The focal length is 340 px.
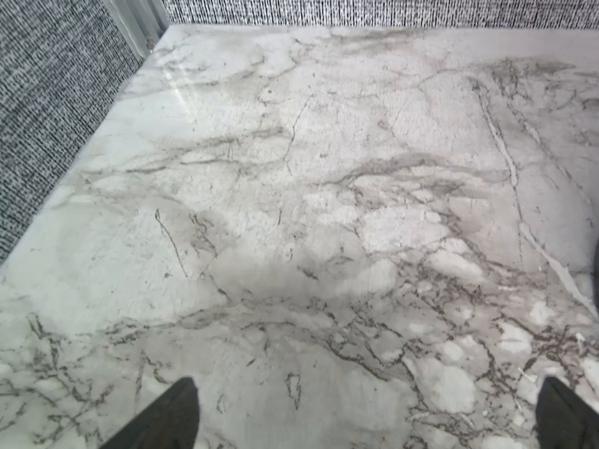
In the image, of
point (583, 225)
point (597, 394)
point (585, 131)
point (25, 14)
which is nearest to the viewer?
point (597, 394)

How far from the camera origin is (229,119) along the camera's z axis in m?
0.291

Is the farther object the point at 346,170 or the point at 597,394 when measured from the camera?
the point at 346,170

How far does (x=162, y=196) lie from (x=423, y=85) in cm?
22.7

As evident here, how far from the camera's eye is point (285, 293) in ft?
0.676

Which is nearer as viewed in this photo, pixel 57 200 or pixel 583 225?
pixel 583 225

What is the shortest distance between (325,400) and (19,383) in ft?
0.520

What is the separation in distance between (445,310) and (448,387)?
3.7 centimetres

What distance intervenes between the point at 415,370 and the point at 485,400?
36 millimetres

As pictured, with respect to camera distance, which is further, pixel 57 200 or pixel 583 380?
pixel 57 200

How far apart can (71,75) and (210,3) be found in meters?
0.161

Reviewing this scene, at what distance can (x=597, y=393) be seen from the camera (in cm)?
14.9

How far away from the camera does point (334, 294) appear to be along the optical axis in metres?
0.200

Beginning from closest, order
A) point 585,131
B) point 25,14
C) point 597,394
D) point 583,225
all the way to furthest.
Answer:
point 597,394, point 583,225, point 585,131, point 25,14

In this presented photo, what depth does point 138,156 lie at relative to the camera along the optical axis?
0.926ft

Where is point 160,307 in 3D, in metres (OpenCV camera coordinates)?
(-0.076, 0.044, 0.216)

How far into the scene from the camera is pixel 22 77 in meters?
0.332

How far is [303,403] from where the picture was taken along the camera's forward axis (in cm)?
17.6

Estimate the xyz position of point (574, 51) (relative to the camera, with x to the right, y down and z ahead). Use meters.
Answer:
(0.261, -0.154, 0.272)

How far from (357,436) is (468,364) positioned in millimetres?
65

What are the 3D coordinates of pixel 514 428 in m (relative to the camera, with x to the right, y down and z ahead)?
(0.055, 0.049, 0.081)

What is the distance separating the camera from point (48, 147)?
1.151 ft

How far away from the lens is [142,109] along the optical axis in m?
0.312
